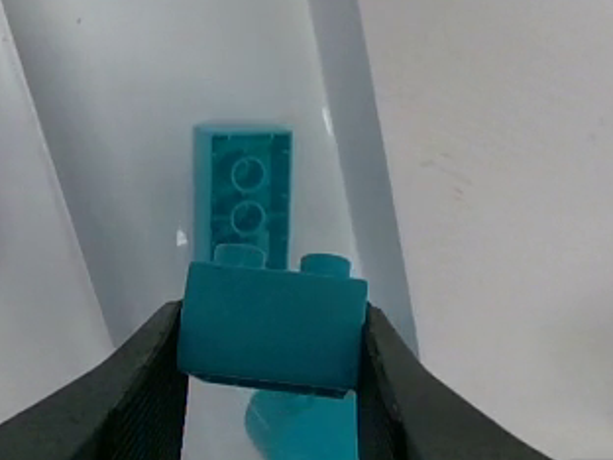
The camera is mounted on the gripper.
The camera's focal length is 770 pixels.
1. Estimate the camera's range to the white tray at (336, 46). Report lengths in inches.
roughly 11.2 in
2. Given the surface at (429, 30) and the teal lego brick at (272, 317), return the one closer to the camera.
the teal lego brick at (272, 317)
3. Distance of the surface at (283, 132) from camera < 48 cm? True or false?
true
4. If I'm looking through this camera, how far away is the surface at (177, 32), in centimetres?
roughly 27.3 cm
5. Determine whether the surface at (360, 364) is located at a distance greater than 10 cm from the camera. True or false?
true
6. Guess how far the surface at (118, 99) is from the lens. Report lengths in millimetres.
roughly 271 mm
